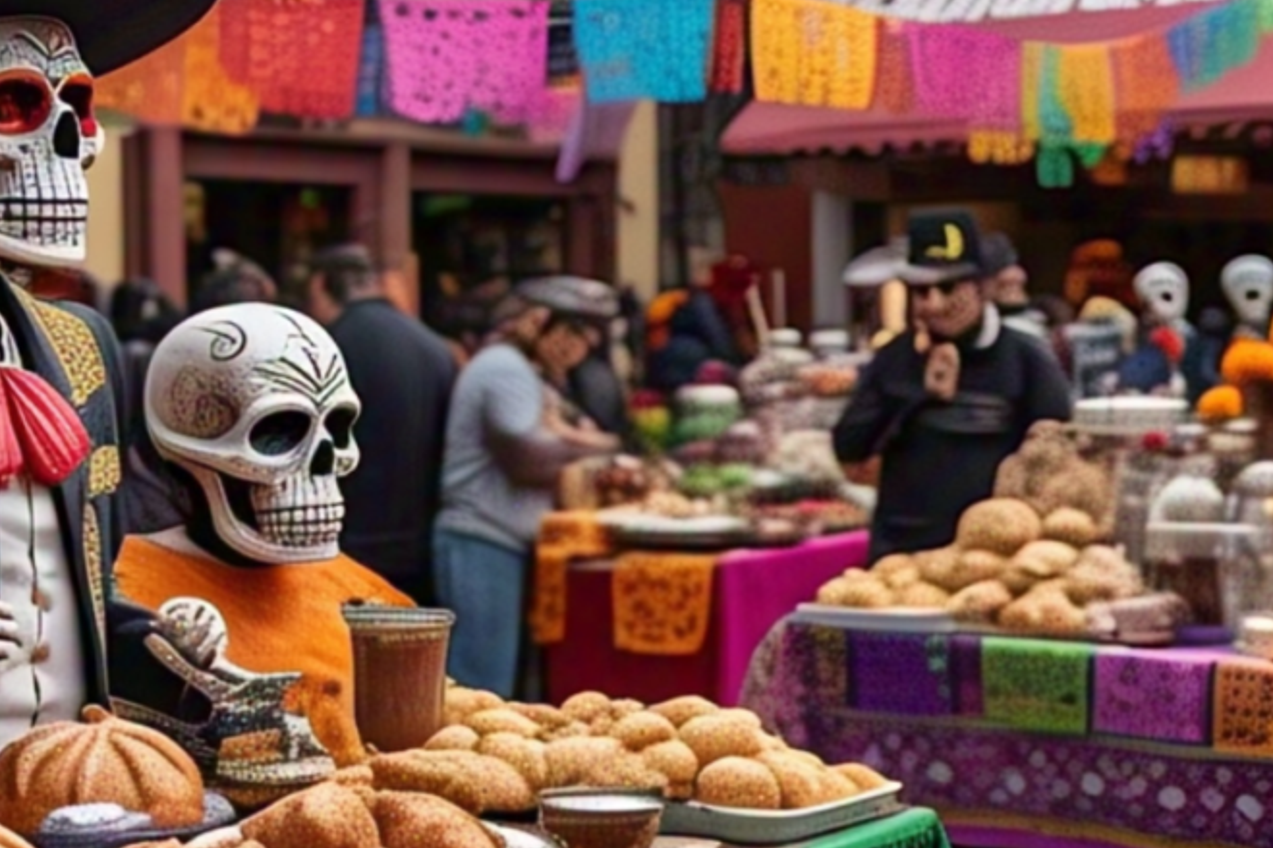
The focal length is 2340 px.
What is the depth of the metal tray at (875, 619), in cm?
543.0
